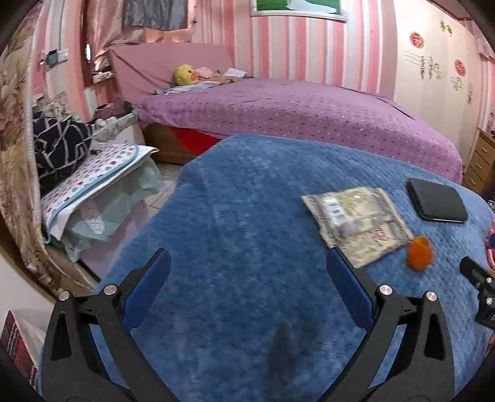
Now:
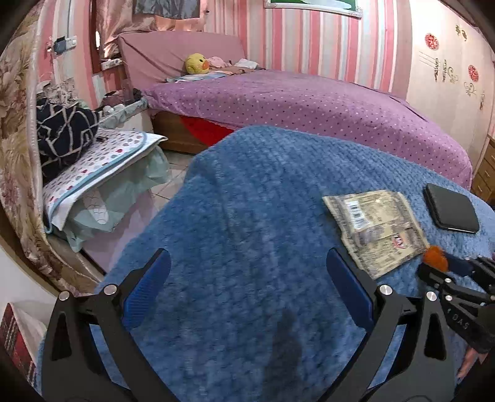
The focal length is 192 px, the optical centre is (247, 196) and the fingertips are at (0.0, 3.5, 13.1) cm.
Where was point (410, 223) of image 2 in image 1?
[391, 216]
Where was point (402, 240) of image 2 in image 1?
[383, 233]
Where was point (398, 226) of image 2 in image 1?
[378, 219]
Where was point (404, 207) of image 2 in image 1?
[384, 202]
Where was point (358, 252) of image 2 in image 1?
[337, 245]
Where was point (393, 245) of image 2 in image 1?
[374, 238]
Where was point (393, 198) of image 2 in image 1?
[373, 194]
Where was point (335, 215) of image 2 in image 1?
[313, 212]
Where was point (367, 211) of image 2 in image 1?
[346, 207]
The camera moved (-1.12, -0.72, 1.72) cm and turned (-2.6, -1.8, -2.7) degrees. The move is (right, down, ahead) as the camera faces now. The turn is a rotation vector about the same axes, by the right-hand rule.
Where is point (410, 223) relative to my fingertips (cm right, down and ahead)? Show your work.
Match in image 1: (391, 216)
Lens distortion: too large to triangulate
Depth ≈ 16.4 cm
Right of the camera ≈ 19.4 cm
Down from the camera ≈ 3.2 cm
From the fingertips = (right, down, depth) - fingertips = (19.4, 3.2, 16.4) - (0.0, 3.5, 13.1) = (19.4, -0.3, 3.3) cm
If I closed now, would that point be between the fingertips? no
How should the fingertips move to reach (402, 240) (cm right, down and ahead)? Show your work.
Match in image 1: (383, 233)
Lens distortion: too large to triangulate
Depth ≈ 15.2 cm
Right of the camera ≈ 16.8 cm
Down from the camera ≈ 4.7 cm
From the fingertips = (right, down, depth) - fingertips = (16.8, 4.7, 15.2) - (0.0, 3.5, 13.1) = (16.8, 1.2, 2.1) cm
If I closed now, would that point be between the fingertips? no
